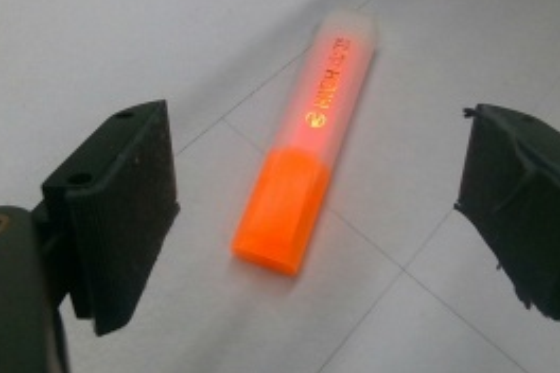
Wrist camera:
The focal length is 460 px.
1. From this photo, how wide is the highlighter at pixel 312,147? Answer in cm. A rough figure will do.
2
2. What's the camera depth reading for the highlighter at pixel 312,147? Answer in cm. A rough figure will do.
17
